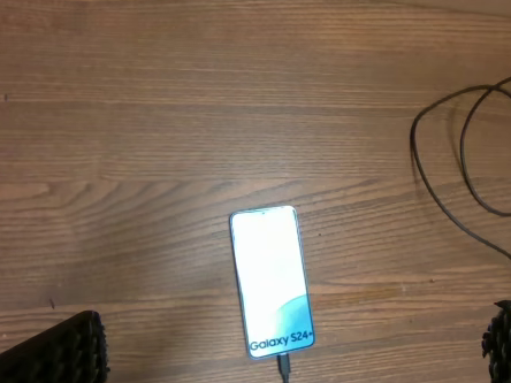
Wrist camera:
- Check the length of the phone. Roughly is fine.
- ~16 cm
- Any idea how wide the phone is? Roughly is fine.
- ~8 cm
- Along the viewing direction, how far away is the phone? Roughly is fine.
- ~42 cm
